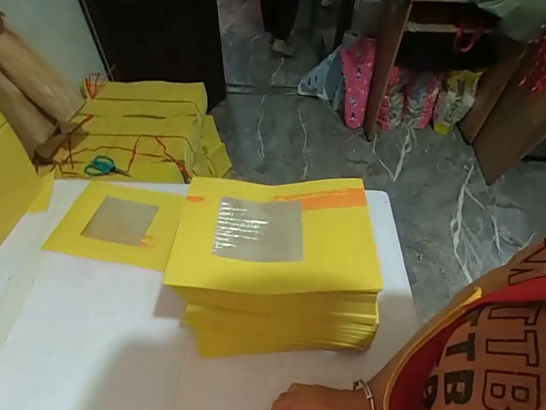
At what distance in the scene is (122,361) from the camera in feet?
1.42

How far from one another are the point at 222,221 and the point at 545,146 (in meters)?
2.18

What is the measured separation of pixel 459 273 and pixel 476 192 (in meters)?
0.58

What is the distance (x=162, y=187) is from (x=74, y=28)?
1113 mm

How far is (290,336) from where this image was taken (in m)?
0.42

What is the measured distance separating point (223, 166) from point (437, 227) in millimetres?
1120

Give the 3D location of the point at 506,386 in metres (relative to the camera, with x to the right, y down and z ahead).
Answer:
(0.131, 0.102, 0.192)

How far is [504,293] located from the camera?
22.6 cm

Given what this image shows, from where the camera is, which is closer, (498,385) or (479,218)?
(498,385)

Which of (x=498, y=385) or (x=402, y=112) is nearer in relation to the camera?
(x=498, y=385)

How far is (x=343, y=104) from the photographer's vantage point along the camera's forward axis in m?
2.25

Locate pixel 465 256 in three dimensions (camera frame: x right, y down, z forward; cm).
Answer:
(92.2, 24.7, 163.6)

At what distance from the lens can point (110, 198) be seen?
605 millimetres

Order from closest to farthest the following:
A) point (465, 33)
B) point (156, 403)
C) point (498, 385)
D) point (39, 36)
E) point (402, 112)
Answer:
point (498, 385), point (156, 403), point (39, 36), point (465, 33), point (402, 112)

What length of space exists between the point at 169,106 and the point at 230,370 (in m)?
1.12

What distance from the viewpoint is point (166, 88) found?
50.83 inches

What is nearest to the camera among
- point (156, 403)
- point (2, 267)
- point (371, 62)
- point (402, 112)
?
point (156, 403)

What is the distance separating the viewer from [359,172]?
199.0 centimetres

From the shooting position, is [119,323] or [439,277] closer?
[119,323]

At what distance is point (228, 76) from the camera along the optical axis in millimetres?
2319

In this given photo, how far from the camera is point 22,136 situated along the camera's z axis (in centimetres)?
93.8

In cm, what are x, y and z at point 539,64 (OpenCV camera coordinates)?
(121.1, -63.8, 156.4)

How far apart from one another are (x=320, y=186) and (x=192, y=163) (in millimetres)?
944
